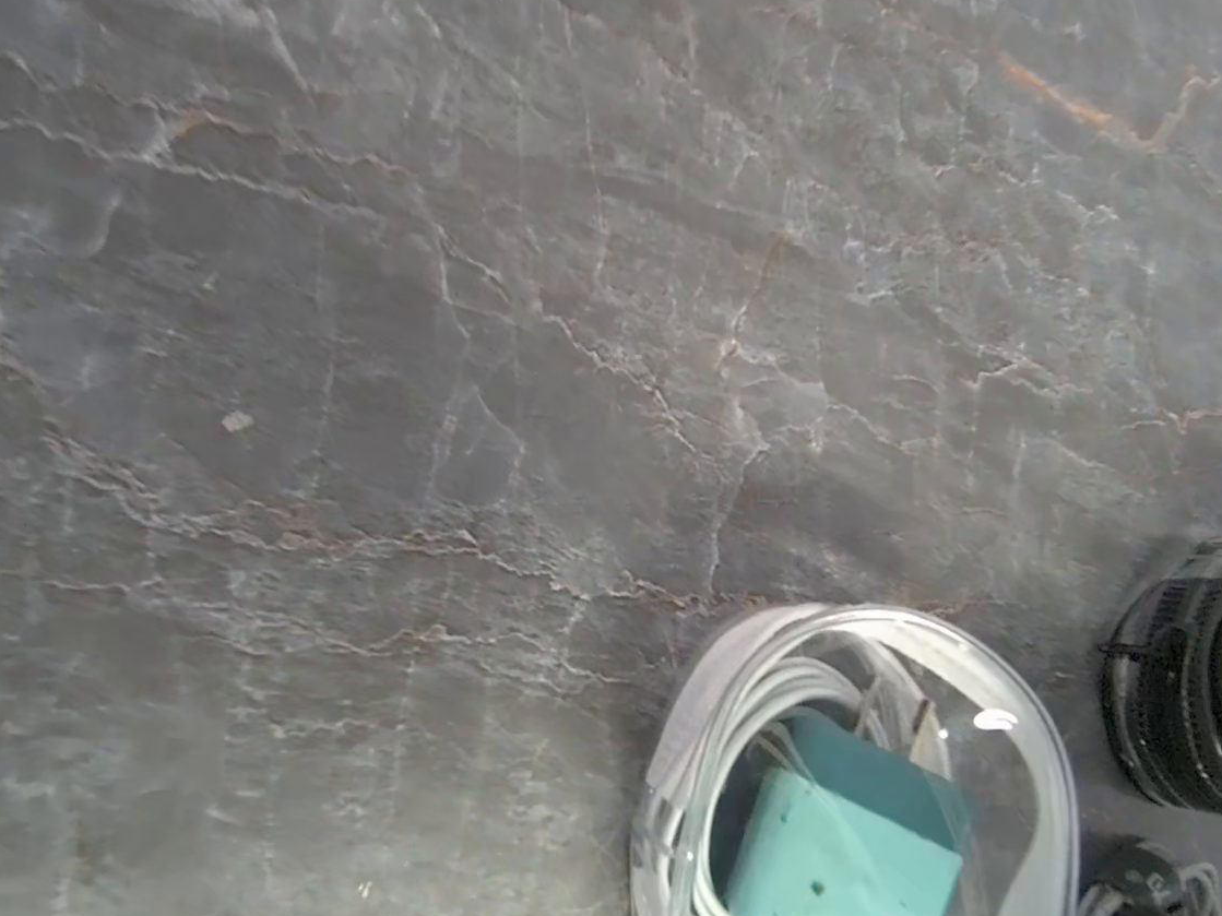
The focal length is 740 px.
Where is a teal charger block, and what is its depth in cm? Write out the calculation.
Pixel: (838, 873)
Edge pixels: (753, 812), (947, 908)
Size in pixels = √((947 − 753)² + (908 − 812)²) = 216 px
Actual size ≈ 4.4 cm
Depth = focal length × actual size / size in pixels = 740 × 4.4 / 216 = 15.1 cm
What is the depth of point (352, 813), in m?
0.146
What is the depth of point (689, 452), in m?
0.181
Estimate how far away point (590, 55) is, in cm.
17.1
